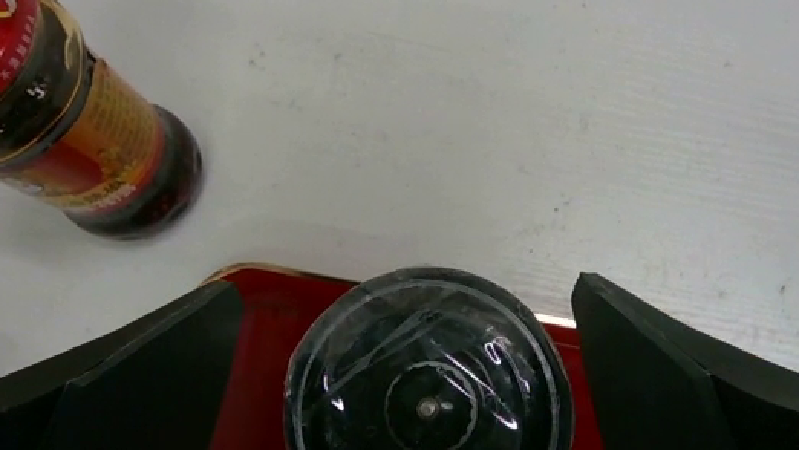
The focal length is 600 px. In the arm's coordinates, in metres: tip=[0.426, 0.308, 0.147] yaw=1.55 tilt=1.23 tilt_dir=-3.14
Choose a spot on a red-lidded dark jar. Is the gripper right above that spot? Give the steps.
Red-lidded dark jar: at (32, 112)
Where the gripper would land: (404, 291)
Error right in the picture ≈ -0.115 m
Error up in the picture ≈ 0.061 m
Picture right, in the arm's axes = (cos(yaw), sin(yaw)) = (cos(1.55), sin(1.55)) = (0.021, 1.000)
Picture up, in the arm's axes = (-sin(yaw), cos(yaw)) = (-1.000, 0.021)
Move = error right × picture right + error up × picture up = -0.115 × (0.021, 1.000) + 0.061 × (-1.000, 0.021) = (-0.063, -0.114) m
Target = tip + move = (0.426, 0.308) + (-0.063, -0.114) = (0.363, 0.194) m
Distance to move = √((-0.063)² + (-0.114)²) = 0.130 m
Lined up (within 0.02 m)? 0.130 ≥ 0.02, so no
